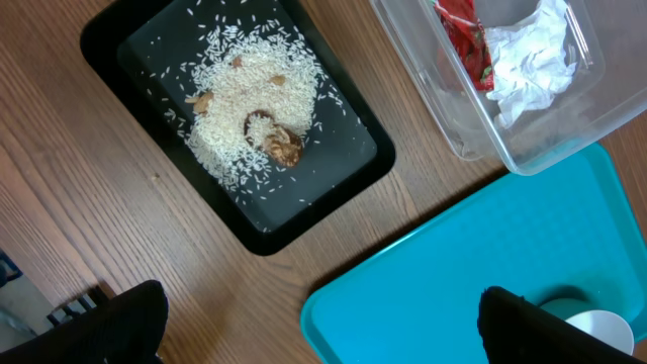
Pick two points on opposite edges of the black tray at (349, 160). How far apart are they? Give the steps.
Actual span ~ 19.9 cm
Opposite edges: (168, 156), (317, 30)
Span in pixels = sqrt((317 - 168)**2 + (156 - 30)**2) = 195 px
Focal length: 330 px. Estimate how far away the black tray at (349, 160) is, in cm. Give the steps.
Distance = focal length * actual span / span in pixels = 330 * 19.9 / 195 = 33.7 cm
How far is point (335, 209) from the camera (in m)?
0.36
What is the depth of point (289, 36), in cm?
33.1
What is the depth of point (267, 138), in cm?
33.9
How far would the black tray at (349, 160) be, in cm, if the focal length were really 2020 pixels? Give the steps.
Distance = focal length * actual span / span in pixels = 2020 * 19.9 / 195 = 206.1 cm
